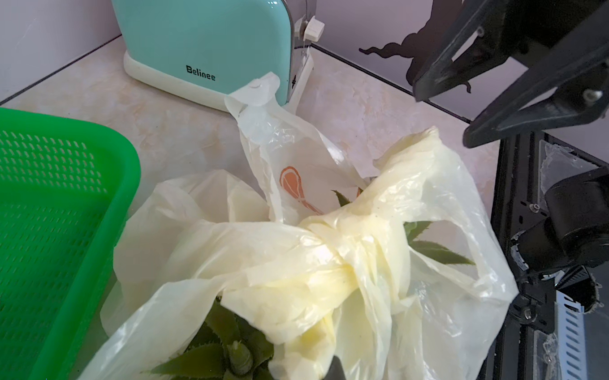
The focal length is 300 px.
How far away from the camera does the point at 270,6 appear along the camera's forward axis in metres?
0.371

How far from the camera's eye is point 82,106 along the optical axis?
1.516 feet

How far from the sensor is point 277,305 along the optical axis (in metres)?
0.091

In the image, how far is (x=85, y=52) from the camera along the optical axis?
0.547 m

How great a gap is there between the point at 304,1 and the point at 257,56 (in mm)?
100

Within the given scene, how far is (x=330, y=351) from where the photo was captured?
0.083 metres

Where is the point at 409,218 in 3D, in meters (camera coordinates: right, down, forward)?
(0.048, 0.012, 0.134)

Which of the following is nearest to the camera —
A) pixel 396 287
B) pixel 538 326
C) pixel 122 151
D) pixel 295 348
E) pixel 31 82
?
pixel 295 348

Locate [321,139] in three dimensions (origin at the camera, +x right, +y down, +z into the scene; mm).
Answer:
(11, -28, 181)

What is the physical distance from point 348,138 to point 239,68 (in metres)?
0.201

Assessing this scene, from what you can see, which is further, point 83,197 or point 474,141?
point 83,197

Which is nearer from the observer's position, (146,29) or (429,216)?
(429,216)

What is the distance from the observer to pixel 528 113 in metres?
0.146

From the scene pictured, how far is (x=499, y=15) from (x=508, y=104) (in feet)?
0.177

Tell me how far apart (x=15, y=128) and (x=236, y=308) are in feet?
1.201

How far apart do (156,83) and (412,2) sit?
483 millimetres

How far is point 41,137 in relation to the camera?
32.5 cm

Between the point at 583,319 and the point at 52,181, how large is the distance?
0.695 meters

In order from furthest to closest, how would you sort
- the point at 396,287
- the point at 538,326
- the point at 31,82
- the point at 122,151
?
1. the point at 31,82
2. the point at 538,326
3. the point at 122,151
4. the point at 396,287

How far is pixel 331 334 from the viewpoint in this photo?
88 mm

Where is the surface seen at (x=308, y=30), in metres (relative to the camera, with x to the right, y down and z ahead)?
(0.007, -0.215, 0.446)

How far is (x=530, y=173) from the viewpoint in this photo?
0.538 metres

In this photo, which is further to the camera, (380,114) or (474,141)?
(380,114)
